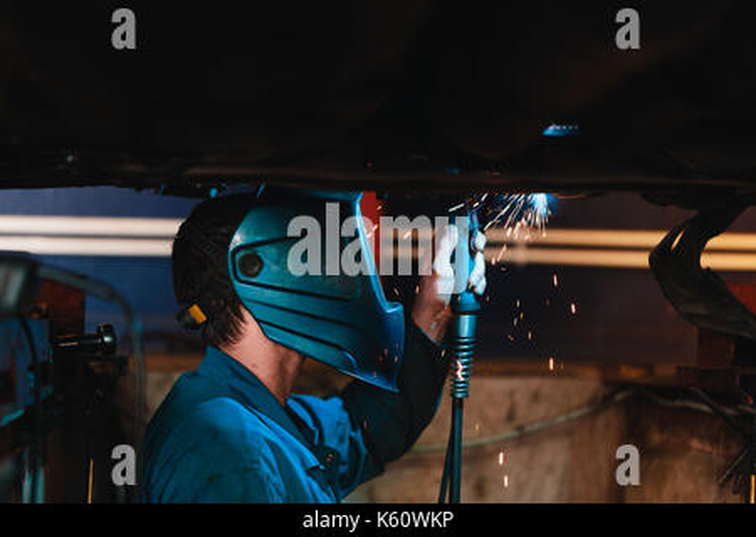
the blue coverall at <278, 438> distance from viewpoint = 1.28 meters
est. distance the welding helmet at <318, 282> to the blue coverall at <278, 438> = 0.20 meters
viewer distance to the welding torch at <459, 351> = 1.39 meters
